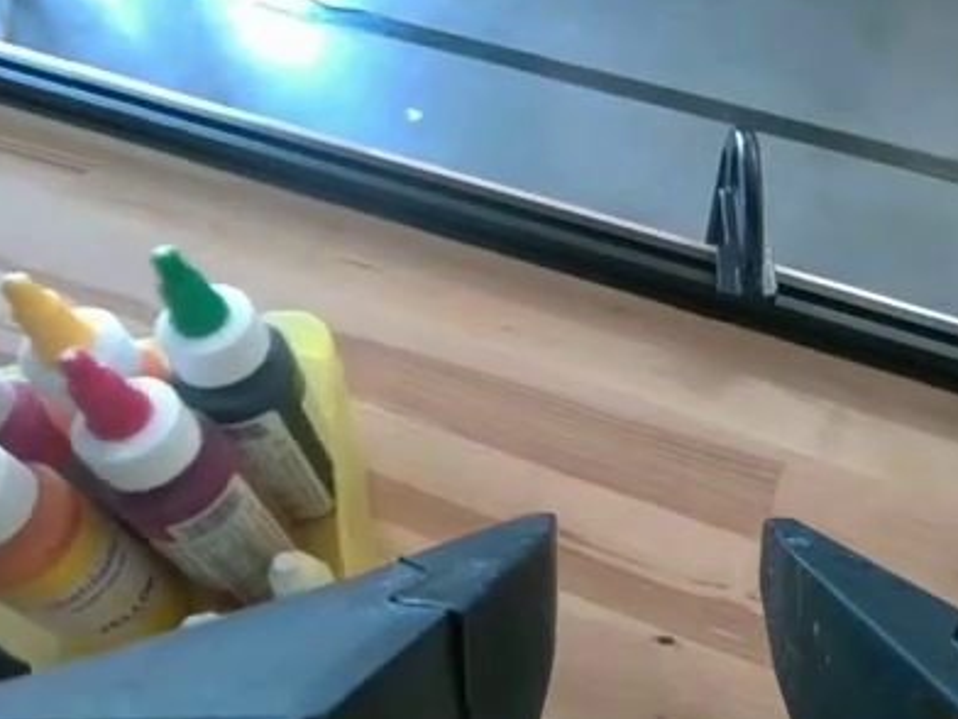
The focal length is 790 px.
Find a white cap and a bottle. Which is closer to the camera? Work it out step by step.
White cap: pixel (213, 360), depth ≈ 22.0 cm
Bottle: pixel (23, 541), depth ≈ 19.9 cm
Compare the depths: 19.9 < 22.0
Closer to the camera: bottle
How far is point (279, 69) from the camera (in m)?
1.862
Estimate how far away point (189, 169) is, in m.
0.408
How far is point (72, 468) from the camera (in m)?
0.221
